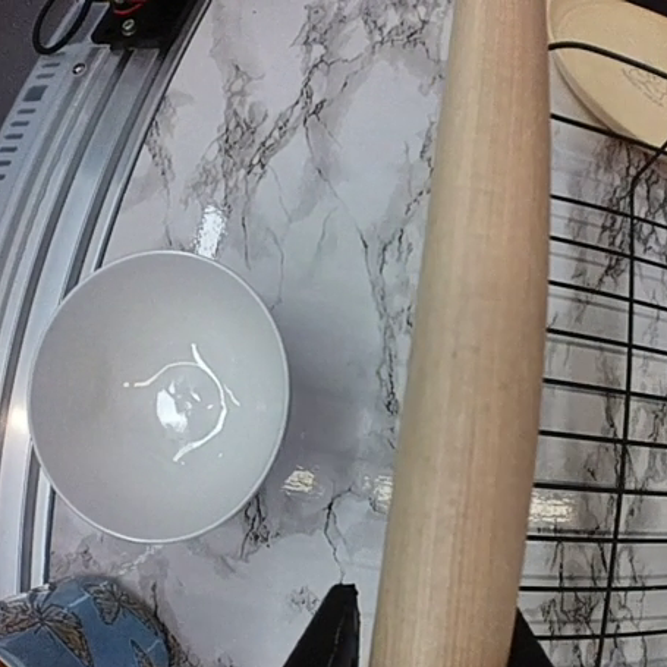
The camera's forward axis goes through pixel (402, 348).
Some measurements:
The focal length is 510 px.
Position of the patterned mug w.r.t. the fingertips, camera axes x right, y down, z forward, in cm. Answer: (-13.1, 6.2, 5.2)
